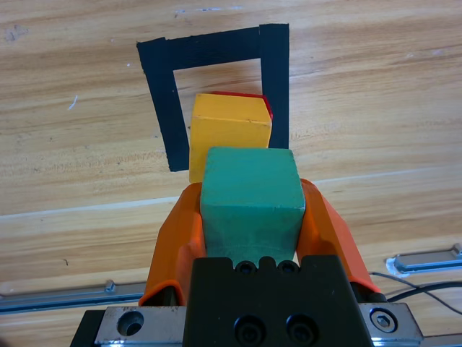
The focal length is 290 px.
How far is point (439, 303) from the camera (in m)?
0.37
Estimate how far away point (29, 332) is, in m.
0.37
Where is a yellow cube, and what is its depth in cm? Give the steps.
Pixel: (225, 121)
Edge pixels: (191, 137), (269, 140)
Size in the image = √((269 - 191)² + (140 - 137)²) = 78 px
Real size ≈ 3.9 cm
Distance = focal length · real size / size in the image = 290 · 3.9 / 78 = 14.5 cm
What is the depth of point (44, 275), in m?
0.31
